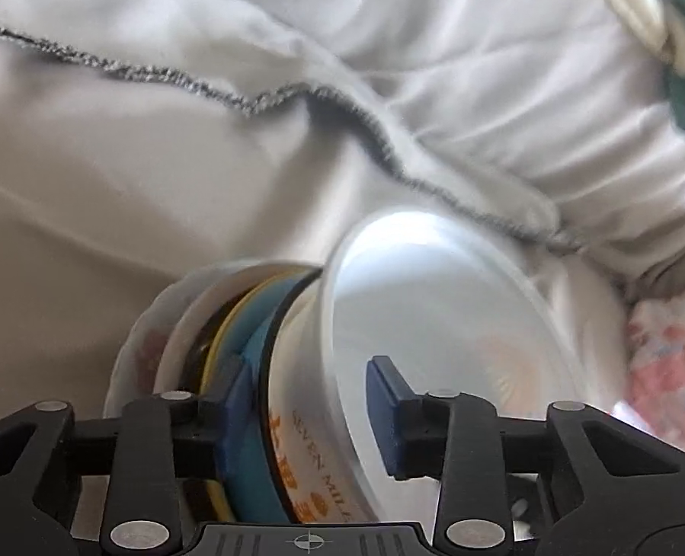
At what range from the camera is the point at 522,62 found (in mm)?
523

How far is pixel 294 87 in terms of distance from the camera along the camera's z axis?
383 mm

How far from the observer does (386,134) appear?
1.470ft

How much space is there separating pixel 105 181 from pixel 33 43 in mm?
102

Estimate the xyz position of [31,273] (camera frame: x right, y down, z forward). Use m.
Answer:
(-0.135, 0.000, 0.224)

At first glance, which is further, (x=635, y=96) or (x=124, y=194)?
(x=635, y=96)

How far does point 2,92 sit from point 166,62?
0.426ft

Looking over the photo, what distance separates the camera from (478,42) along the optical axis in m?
0.493

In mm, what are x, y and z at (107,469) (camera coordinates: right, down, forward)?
(-40, 34, 89)

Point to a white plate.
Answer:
(145, 346)

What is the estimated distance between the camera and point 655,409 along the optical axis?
64.9 centimetres

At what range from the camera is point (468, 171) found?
24.21 inches

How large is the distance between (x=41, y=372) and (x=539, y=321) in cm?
19.6

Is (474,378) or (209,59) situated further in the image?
(209,59)

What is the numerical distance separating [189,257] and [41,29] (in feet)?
0.562

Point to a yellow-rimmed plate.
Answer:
(228, 338)

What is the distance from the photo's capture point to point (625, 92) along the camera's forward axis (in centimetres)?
58.8

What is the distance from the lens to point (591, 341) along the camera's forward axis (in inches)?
24.74

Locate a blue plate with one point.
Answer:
(255, 369)

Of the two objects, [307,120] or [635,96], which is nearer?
[307,120]
